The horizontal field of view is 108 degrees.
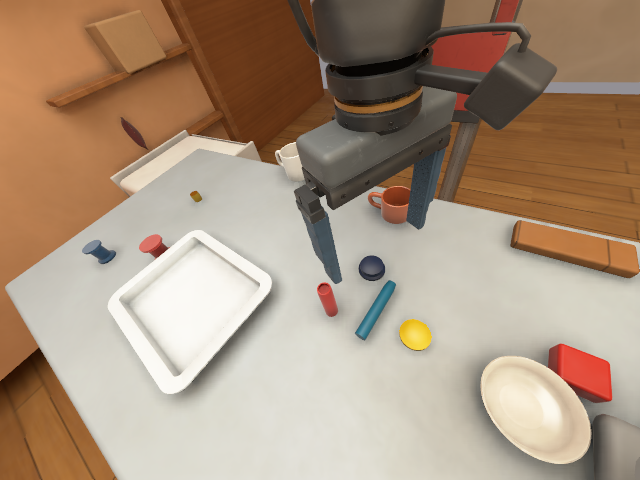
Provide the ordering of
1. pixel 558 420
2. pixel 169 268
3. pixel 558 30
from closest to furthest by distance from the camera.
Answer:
pixel 558 420, pixel 169 268, pixel 558 30

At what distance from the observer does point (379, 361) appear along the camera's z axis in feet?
1.196

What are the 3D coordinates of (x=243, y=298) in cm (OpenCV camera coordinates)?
(-15.5, 11.8, 47.5)

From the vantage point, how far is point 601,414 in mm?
275

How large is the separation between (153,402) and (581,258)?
0.743 meters

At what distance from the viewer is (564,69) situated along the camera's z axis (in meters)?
2.173

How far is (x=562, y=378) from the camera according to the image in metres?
0.291

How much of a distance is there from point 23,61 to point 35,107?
0.159 meters

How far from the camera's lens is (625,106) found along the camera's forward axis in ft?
6.047

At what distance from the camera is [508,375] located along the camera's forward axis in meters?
0.317

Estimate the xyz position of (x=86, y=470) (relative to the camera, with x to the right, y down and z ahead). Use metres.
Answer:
(-0.984, 0.971, 0.991)

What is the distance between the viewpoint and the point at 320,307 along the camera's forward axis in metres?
0.438

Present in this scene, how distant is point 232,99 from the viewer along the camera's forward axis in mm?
2049

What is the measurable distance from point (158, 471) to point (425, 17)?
0.559 metres

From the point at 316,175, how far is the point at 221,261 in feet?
1.456

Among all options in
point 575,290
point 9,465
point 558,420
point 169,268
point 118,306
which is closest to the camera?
point 558,420

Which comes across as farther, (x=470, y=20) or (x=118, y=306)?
(x=470, y=20)

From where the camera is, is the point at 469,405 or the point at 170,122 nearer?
the point at 469,405

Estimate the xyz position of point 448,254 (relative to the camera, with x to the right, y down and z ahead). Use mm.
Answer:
(250, 28, 458)

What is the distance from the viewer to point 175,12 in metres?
1.171

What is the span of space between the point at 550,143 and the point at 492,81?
2.383 metres

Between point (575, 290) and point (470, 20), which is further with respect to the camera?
point (470, 20)

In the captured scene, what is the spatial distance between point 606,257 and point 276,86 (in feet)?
8.978
